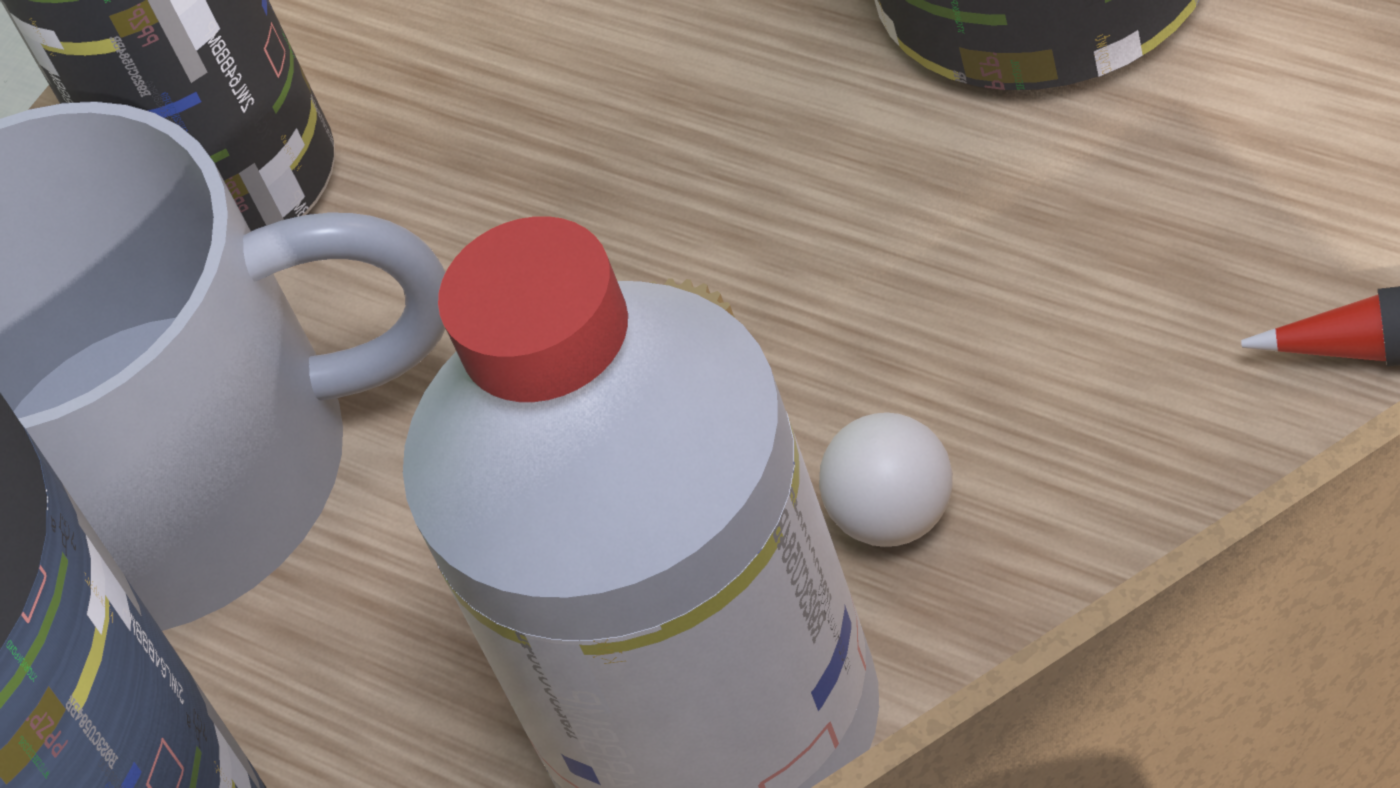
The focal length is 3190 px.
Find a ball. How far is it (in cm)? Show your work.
Position in the image: (885, 479)
Edge pixels: (851, 536), (919, 422)
Size in pixels = √((919 − 851)² + (536 − 422)²) = 133 px
Real size ≈ 2.7 cm
Depth = focal length × real size ÷ size in pixels = 3190 × 2.7 ÷ 133 = 64.8 cm
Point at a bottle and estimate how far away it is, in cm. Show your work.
Position in the image: (633, 526)
Edge pixels: (445, 579), (801, 454)
Size in pixels = √((801 − 445)² + (579 − 454)²) = 377 px
Real size ≈ 6.8 cm
Depth = focal length × real size ÷ size in pixels = 3190 × 6.8 ÷ 377 = 57.5 cm
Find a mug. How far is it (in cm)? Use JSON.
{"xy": [218, 386], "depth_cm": 65.5}
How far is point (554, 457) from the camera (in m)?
0.544
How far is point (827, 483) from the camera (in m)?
0.649
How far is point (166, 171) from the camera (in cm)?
69.1
